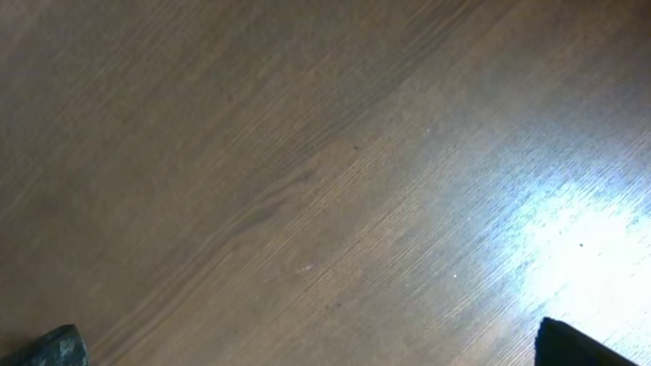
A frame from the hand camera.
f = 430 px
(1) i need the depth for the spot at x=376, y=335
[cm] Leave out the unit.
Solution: 40.8
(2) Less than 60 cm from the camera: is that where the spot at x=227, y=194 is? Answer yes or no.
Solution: yes
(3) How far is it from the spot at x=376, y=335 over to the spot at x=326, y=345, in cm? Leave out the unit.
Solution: 4.8
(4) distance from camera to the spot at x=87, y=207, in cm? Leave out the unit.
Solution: 38.7
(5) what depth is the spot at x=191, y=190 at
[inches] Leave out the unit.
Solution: 15.4
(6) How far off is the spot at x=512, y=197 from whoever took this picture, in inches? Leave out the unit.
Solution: 15.9
